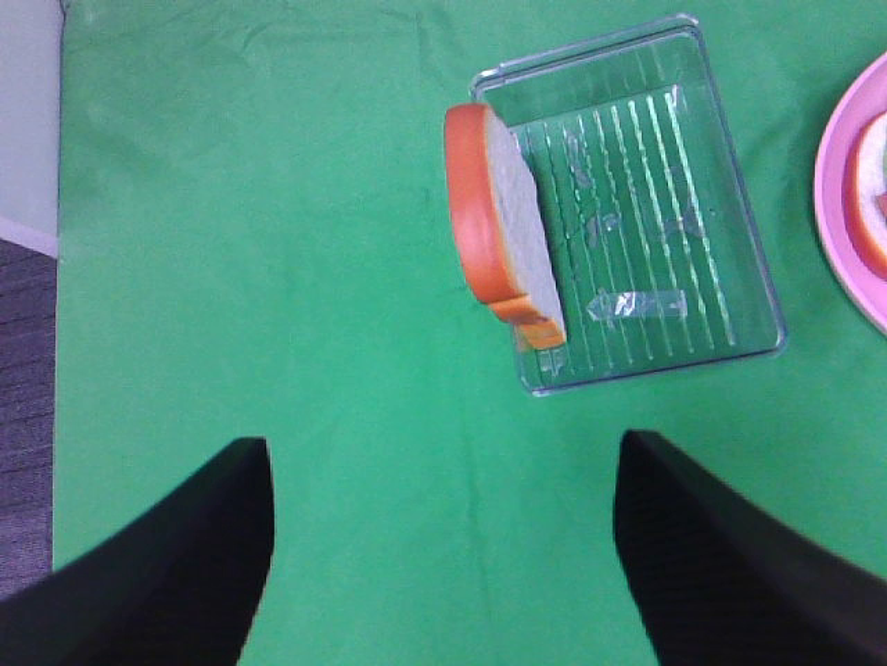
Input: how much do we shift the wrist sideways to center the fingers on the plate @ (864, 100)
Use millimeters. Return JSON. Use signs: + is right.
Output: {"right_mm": 236}
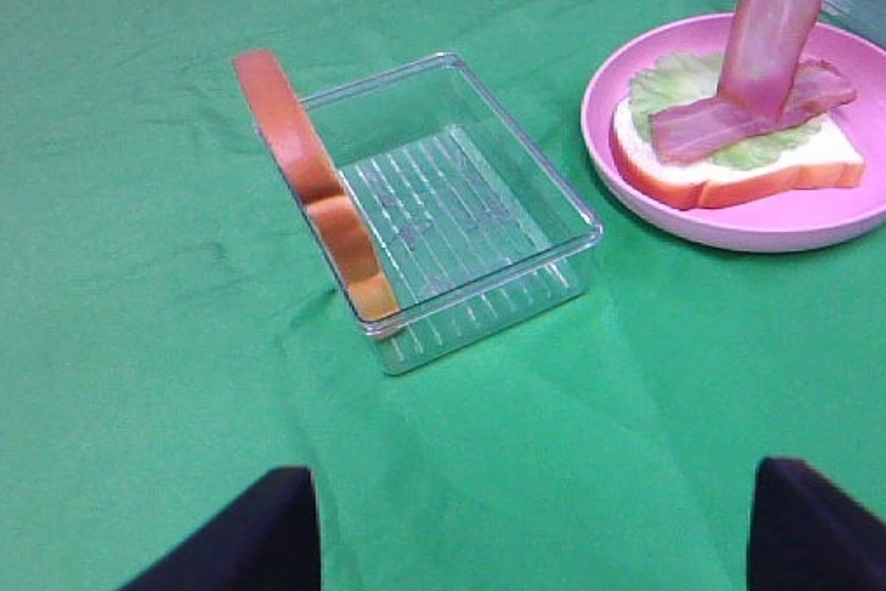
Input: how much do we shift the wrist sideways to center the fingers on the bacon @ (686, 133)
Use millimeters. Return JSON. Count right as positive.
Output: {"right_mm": 97}
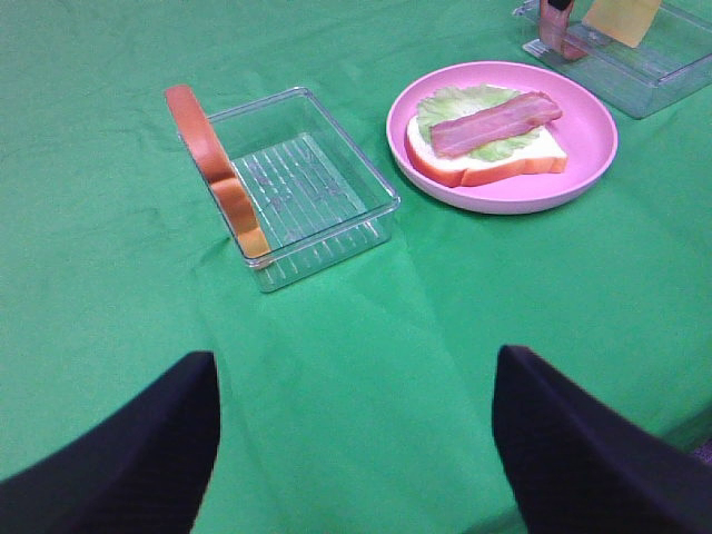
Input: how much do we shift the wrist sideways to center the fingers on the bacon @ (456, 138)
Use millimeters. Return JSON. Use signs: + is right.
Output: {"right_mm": 99}
